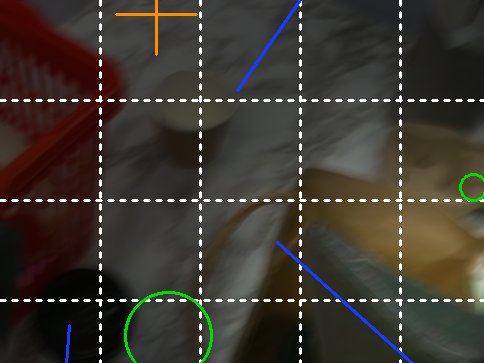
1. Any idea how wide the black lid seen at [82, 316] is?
Roughly 9.0 cm
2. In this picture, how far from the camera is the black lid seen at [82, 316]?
Roughly 53.9 cm
